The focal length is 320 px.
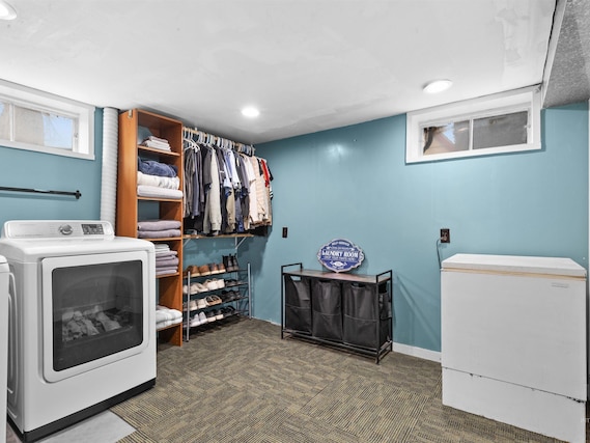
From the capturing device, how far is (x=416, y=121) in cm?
304

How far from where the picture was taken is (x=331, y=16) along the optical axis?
5.39 ft

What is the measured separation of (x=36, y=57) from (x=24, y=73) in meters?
0.32

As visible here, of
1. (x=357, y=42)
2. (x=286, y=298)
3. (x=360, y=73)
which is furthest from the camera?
(x=286, y=298)

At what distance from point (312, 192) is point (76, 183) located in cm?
230

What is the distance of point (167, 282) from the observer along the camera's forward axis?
10.8ft

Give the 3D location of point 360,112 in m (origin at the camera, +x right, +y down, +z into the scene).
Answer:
(0.62, -1.03, 3.04)

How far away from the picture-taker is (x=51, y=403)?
188cm

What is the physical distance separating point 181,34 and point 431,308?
2.86 meters

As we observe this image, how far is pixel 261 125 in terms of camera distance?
11.2ft

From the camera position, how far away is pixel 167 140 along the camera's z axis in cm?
331

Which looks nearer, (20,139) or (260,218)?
(20,139)

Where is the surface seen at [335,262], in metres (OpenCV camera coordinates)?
(0.44, 0.45, 3.45)

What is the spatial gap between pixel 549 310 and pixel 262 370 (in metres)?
2.05

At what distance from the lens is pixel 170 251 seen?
3.13m

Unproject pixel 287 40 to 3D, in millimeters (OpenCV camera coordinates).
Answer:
(-41, -1044, 1860)

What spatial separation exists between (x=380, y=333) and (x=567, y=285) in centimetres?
151

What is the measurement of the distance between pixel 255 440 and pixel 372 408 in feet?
2.63

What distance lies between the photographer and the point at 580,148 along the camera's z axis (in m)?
2.34

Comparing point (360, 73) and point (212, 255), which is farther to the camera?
point (212, 255)

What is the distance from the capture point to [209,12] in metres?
1.63

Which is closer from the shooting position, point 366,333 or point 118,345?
point 118,345

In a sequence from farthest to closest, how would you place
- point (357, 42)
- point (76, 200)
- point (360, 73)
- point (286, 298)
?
point (286, 298), point (76, 200), point (360, 73), point (357, 42)
